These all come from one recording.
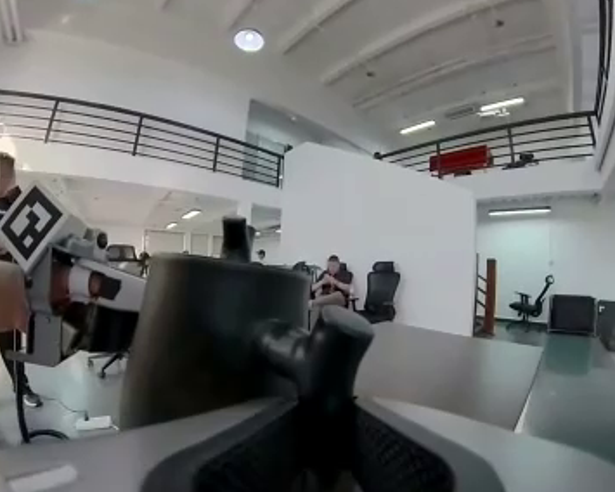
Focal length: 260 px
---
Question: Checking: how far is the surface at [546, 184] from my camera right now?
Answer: 293cm from the camera.

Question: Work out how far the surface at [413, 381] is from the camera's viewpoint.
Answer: The camera is 56cm from the surface at [413, 381].

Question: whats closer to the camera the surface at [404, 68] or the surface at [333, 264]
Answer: Closer: the surface at [333, 264]

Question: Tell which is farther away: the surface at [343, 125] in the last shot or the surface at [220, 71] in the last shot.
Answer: The surface at [343, 125] in the last shot, by depth.

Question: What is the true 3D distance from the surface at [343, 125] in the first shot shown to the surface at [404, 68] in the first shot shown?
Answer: Just about 213cm.

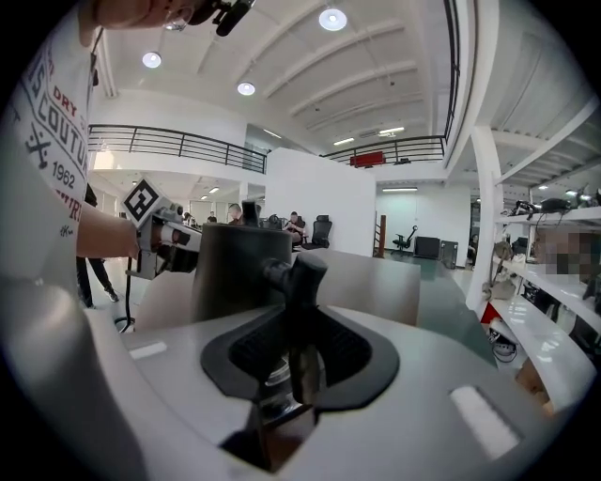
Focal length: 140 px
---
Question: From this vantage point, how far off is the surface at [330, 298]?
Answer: Roughly 41cm from the viewpoint.

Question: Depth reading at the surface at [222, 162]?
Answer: Roughly 375cm.

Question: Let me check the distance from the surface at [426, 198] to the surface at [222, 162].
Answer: Estimated: 638cm.

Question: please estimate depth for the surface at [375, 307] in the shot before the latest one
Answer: About 314cm from the camera.

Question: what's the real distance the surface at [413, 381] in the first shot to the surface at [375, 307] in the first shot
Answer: Somewhere around 267cm.

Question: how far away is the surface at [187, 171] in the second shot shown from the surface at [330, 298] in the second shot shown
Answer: 457cm

